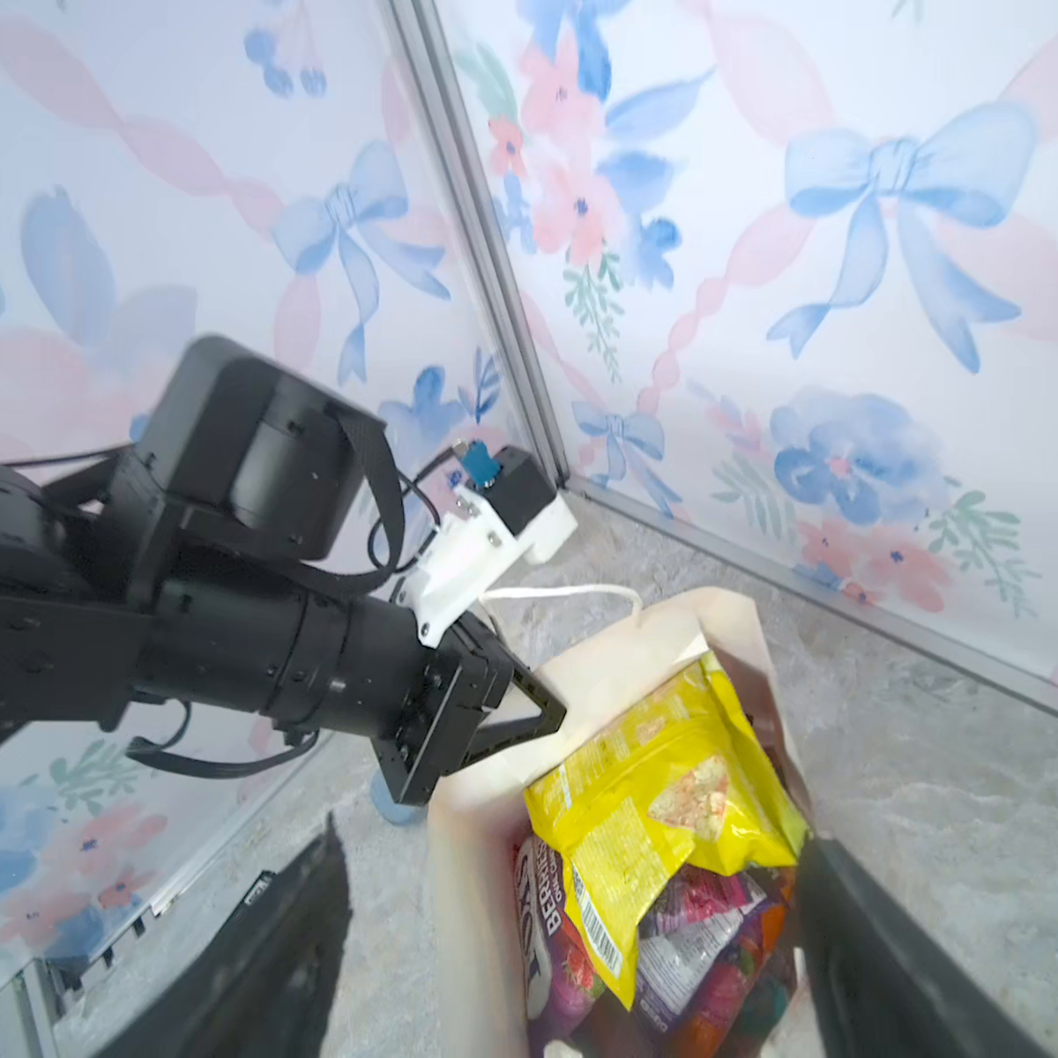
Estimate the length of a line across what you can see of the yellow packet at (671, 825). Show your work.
Real size ≈ 12.1 cm
Opposite edges: (566, 907), (763, 754)
Size in pixels = √((763 − 566)² + (907 − 754)²) = 249 px
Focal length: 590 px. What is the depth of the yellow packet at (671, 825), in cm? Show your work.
Distance = focal length × real size ÷ size in pixels = 590 × 12.1 ÷ 249 = 28.7 cm
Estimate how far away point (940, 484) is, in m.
0.48
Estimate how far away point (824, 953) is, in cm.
8.3
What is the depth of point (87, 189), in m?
0.41
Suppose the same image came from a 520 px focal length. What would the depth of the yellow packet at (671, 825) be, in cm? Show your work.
Distance = focal length × real size ÷ size in pixels = 520 × 12.1 ÷ 249 = 25.3 cm
